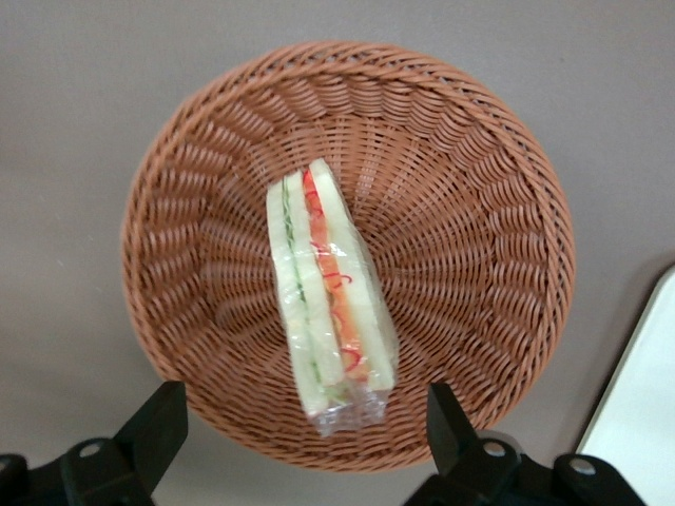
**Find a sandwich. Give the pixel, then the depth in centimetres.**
(327,302), 22.1 centimeters

